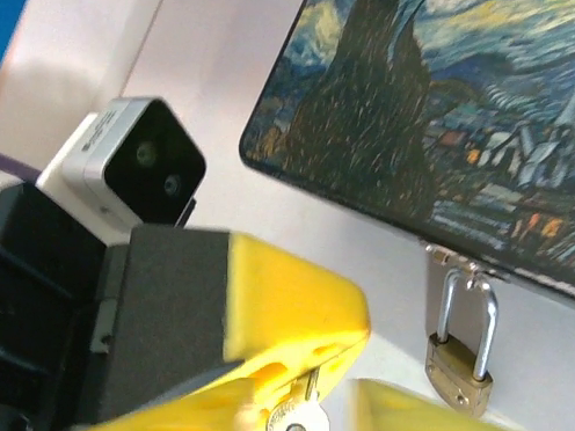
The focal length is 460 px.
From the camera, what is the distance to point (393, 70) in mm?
165

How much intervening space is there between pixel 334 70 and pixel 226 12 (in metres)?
0.325

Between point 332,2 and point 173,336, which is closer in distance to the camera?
point 173,336

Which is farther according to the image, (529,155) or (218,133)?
(218,133)

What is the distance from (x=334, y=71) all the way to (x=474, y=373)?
0.132 metres

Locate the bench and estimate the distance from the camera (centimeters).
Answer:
(222,99), 42.2 centimeters

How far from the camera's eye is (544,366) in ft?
0.575

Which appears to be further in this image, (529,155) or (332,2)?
(332,2)

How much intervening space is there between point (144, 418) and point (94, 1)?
0.662 metres

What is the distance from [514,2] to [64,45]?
0.607 m

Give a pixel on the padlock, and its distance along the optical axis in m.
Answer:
(460, 374), 0.172 m

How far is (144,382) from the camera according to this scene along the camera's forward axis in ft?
0.324

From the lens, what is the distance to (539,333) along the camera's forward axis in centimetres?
18.0

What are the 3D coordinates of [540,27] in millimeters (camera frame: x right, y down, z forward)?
(72, -54, 130)

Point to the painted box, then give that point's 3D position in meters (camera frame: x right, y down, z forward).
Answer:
(487, 111), at (0.059, -0.031, 0.133)

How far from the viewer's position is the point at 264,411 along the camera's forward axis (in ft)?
0.372

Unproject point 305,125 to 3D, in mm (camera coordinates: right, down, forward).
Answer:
(8, -37, 190)

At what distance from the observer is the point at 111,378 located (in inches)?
4.03

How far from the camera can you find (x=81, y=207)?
163mm

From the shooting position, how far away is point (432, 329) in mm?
213
